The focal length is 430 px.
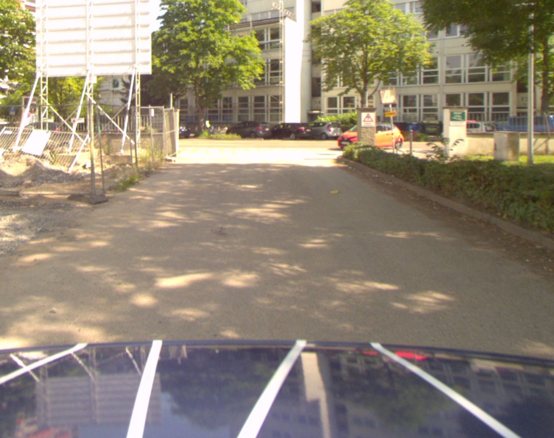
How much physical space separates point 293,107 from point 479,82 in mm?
16916

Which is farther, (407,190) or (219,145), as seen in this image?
(219,145)

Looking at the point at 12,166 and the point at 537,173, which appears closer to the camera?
the point at 12,166

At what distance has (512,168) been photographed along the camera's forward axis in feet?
48.6

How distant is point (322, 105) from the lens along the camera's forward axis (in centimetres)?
4976

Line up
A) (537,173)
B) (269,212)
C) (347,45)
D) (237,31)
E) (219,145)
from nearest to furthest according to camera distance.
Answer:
(269,212) → (537,173) → (219,145) → (347,45) → (237,31)

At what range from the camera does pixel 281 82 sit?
4255 centimetres

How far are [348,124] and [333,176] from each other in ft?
102

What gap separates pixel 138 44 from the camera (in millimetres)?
15293

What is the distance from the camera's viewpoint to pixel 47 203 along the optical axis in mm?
7878

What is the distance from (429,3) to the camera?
743 cm

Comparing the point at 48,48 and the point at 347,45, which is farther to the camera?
the point at 347,45

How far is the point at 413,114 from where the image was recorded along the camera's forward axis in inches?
1887

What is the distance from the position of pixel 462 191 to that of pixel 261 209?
3.17 m

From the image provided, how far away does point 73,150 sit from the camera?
642 inches

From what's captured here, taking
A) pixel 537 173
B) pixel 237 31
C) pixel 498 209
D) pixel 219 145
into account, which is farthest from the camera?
pixel 237 31

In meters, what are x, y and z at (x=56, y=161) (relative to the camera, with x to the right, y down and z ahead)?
(-7.44, -1.76, 13.14)

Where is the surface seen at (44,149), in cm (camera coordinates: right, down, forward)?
(-815, -223, 1344)

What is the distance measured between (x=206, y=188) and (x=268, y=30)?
36670mm

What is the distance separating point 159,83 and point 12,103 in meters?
16.5

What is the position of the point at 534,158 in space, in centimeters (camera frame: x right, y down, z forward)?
(857, -235, 1781)

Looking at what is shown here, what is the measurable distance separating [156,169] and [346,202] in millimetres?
6937

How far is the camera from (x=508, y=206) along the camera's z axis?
6718mm
